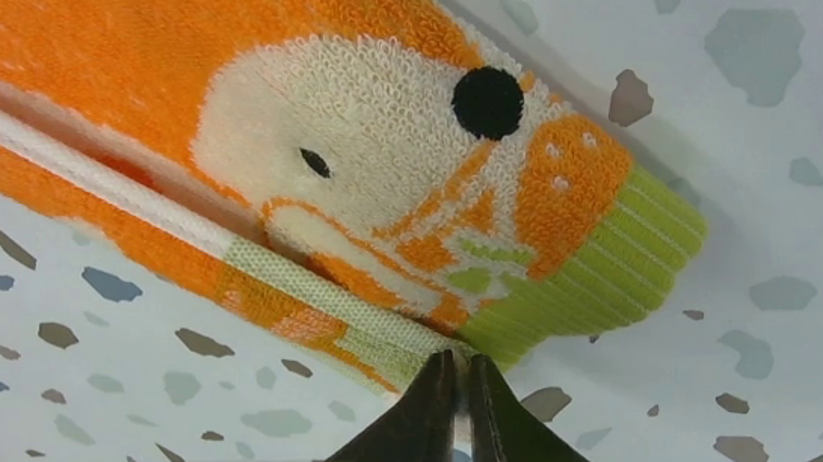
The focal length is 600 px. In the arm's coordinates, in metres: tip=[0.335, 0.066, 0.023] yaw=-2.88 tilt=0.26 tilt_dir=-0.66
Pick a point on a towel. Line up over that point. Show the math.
Towel: pixel (249, 83)
Going straight down, the gripper lands at: (469, 341)
Error right in the image ≈ -0.045 m
Error up in the image ≈ 0.066 m
Image right, in the arm's axes = (cos(yaw), sin(yaw)) = (cos(-2.88), sin(-2.88)) = (-0.966, -0.259)
Image up, in the arm's axes = (-sin(yaw), cos(yaw)) = (0.259, -0.966)
Move = error right · image right + error up · image up = -0.045 · (-0.966, -0.259) + 0.066 · (0.259, -0.966) = (0.061, -0.052) m
New position = tip + move = (0.335, 0.066) + (0.061, -0.052) = (0.396, 0.014) m
Length of the move = √(0.061² + (-0.052)²) = 0.080 m
Already lined up (within 0.02 m)? 0.080 ≥ 0.02, so no
